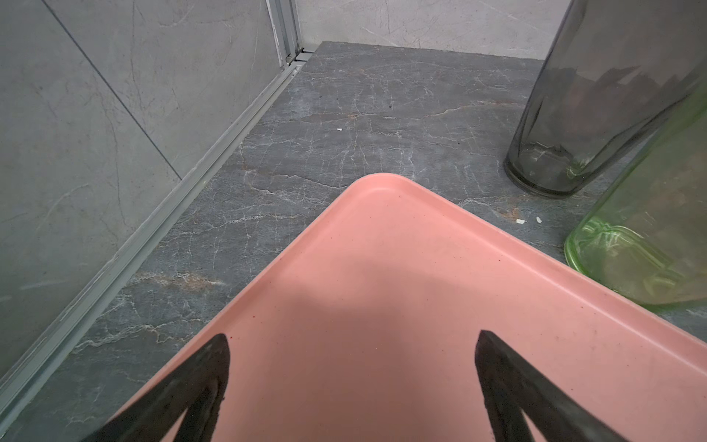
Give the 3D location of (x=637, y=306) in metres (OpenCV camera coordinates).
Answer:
(0.165, 0.053, 0.144)

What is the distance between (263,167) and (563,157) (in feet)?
0.810

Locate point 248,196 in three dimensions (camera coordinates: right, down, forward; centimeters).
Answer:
(-9.2, -1.1, 21.7)

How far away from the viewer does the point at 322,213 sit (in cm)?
18.4

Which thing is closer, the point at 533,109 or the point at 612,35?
the point at 612,35

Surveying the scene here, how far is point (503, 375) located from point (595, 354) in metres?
0.112

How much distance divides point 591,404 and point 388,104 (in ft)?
0.905

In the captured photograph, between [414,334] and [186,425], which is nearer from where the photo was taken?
[186,425]

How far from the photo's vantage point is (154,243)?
0.192 metres

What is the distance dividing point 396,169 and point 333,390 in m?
0.165

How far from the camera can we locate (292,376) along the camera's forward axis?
139mm

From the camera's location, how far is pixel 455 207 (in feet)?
0.614

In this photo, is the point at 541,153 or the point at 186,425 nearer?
the point at 186,425

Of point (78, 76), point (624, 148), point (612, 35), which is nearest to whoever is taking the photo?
point (612, 35)

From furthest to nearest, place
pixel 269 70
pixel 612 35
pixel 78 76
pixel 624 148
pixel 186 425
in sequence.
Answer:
pixel 269 70
pixel 78 76
pixel 624 148
pixel 612 35
pixel 186 425

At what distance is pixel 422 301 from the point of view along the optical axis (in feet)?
0.522

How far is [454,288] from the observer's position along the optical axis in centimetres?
16.3

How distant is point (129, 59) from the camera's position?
0.732ft

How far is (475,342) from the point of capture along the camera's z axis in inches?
5.70

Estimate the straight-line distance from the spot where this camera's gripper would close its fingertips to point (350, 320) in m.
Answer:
0.062

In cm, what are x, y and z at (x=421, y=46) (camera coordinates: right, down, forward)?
(10.5, -23.7, 38.5)

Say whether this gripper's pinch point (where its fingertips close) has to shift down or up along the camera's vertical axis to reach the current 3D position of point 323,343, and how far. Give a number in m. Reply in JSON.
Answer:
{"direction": "down", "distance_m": 0.023}

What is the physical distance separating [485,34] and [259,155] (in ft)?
1.149

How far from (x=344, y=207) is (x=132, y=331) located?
0.517 feet

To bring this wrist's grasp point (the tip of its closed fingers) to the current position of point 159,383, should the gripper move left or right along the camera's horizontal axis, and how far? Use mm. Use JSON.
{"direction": "left", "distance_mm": 53}

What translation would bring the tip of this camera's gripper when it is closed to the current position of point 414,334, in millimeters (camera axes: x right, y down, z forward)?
(37, 19, 54)

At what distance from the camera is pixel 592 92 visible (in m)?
0.152
